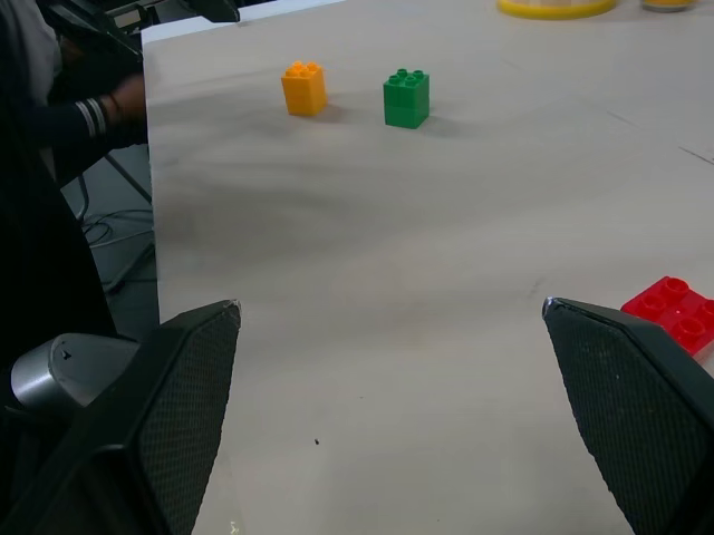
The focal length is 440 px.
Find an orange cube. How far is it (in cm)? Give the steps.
Pixel: (304, 80)
Opposite edges: (300, 63), (308, 115)
Size in the image = √((308 - 300)² + (115 - 63)²) = 53 px
Real size ≈ 4.6 cm
Depth = focal length · real size / size in the image = 440 · 4.6 / 53 = 38.2 cm
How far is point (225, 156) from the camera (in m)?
0.367
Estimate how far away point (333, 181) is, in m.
0.321
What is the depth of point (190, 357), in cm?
7.3
